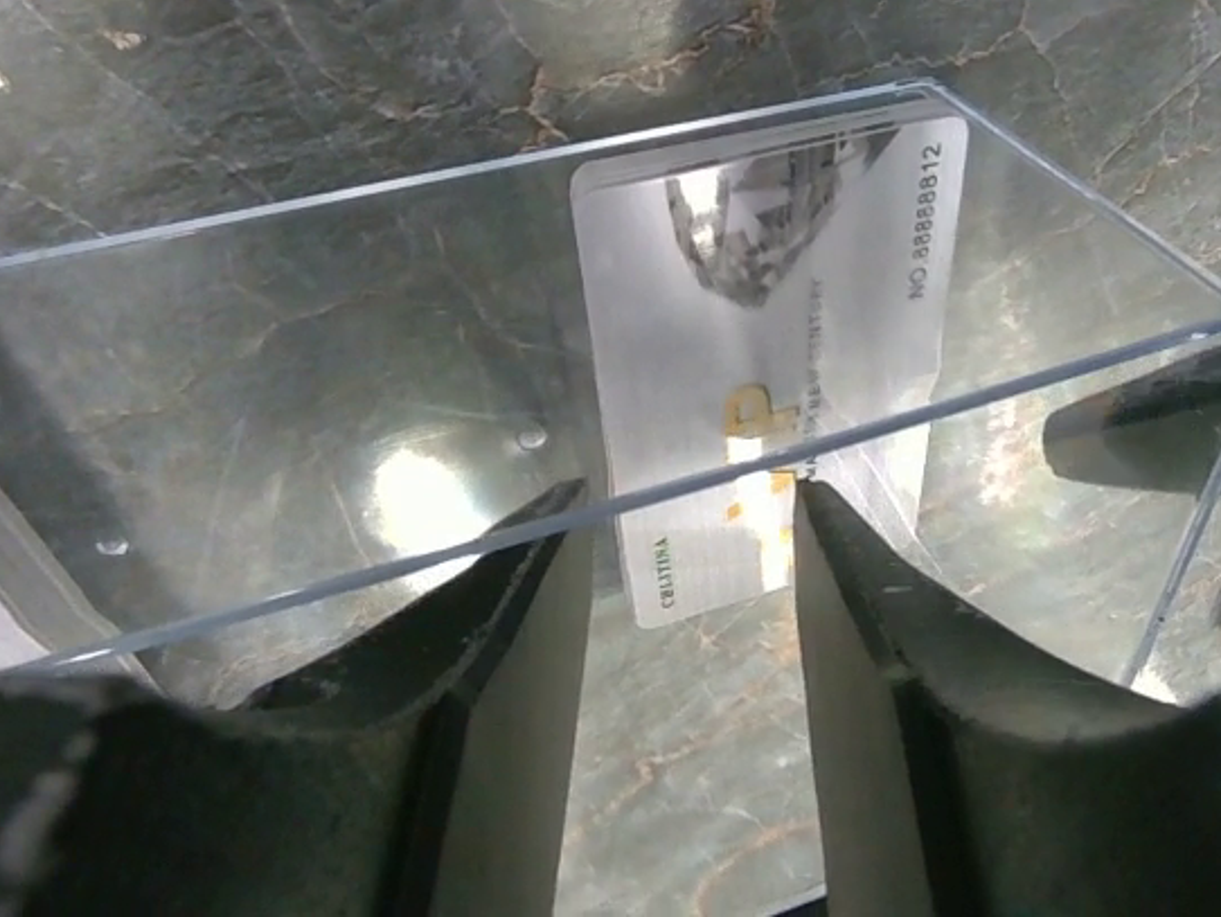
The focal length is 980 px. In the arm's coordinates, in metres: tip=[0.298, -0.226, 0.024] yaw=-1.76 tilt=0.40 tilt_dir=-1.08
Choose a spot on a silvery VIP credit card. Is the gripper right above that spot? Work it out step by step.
Silvery VIP credit card: pixel (764, 239)
Going straight down, the gripper lands at: (686, 488)
Error right in the image ≈ 0.011 m
Error up in the image ≈ 0.042 m
Image right, in the arm's axes = (cos(yaw), sin(yaw)) = (cos(-1.76), sin(-1.76)) = (-0.188, -0.982)
Image up, in the arm's axes = (-sin(yaw), cos(yaw)) = (0.982, -0.188)
Move = error right × image right + error up × image up = 0.011 × (-0.188, -0.982) + 0.042 × (0.982, -0.188) = (0.039, -0.019) m
New position = tip + move = (0.298, -0.226) + (0.039, -0.019) = (0.337, -0.245) m
Length of the move = √(0.039² + (-0.019)²) = 0.043 m
Lined up (within 0.02 m)? 0.043 ≥ 0.02, so no
